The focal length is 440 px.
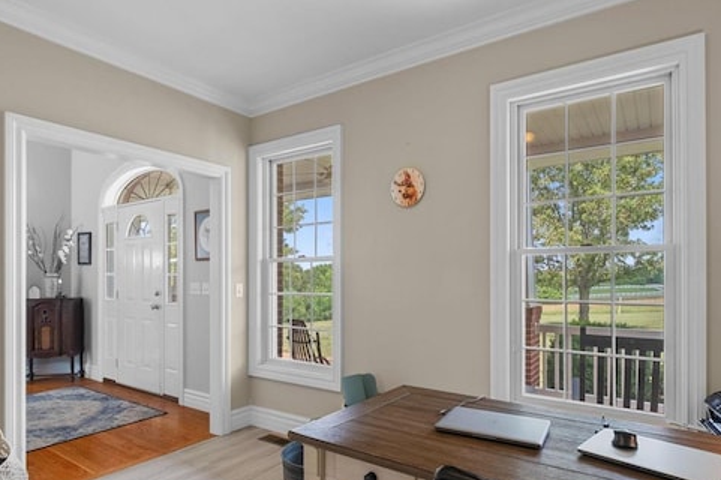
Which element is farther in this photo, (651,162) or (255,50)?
(255,50)

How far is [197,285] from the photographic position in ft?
14.4

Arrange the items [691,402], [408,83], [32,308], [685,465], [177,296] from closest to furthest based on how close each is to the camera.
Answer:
[685,465]
[691,402]
[408,83]
[177,296]
[32,308]

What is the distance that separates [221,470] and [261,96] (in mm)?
2825

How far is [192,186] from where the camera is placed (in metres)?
4.52

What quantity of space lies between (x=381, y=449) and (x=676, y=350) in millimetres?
1668

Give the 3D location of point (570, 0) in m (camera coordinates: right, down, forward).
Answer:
(1.12, -1.26, 2.31)

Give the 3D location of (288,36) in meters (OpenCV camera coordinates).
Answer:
(-0.43, -1.25, 2.86)

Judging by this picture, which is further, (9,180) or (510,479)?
(9,180)

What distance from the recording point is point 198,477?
2.80 m

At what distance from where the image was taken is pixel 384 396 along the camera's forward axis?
170 centimetres

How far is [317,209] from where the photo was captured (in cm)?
357

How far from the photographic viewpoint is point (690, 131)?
1958 millimetres

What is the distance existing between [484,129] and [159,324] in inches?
155

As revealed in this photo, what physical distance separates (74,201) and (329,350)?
460 centimetres

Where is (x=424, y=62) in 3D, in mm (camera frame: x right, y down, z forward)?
(432, -1148, 2903)

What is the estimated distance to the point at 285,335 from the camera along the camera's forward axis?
3.73 m

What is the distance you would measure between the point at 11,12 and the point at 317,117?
5.87 ft

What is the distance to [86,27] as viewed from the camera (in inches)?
113

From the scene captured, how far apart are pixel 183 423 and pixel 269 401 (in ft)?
2.74

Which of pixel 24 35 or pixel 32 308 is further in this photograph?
pixel 32 308

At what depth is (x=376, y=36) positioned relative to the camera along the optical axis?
282cm

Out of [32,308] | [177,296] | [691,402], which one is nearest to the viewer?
[691,402]
